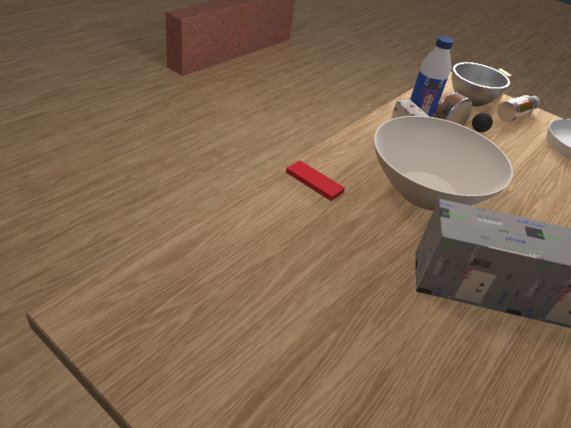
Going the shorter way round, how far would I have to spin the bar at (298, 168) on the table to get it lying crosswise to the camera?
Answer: 41 degrees
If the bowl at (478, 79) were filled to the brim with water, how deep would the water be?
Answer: 0.058 meters
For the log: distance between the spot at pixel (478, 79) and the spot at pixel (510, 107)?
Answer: 0.134 meters
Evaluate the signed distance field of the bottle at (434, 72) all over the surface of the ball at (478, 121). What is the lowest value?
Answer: 0.078 meters
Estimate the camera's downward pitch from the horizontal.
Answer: 41 degrees
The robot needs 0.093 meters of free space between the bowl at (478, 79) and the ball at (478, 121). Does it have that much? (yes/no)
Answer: no
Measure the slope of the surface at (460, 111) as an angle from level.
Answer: 89 degrees
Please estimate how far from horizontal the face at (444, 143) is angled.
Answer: 54 degrees
